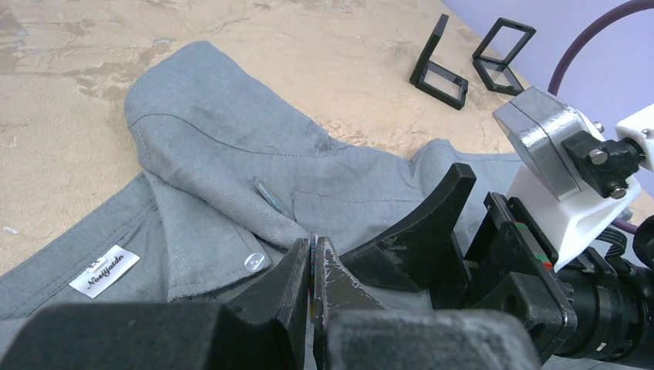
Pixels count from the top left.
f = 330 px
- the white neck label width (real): 19 mm
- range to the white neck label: 206 mm
